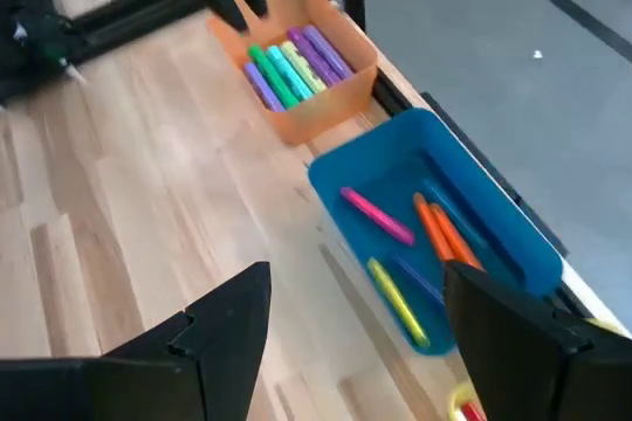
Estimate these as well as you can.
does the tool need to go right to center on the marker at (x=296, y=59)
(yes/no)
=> No.
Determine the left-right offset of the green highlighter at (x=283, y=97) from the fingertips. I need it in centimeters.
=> Left: 5.8 cm.
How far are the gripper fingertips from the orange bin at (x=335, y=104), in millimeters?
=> 307 mm.
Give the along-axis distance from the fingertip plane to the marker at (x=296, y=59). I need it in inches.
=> 15.2 in.
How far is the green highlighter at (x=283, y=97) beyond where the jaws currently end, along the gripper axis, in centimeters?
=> 35.7 cm.
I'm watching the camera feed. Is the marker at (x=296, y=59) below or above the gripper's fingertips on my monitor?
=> Above.
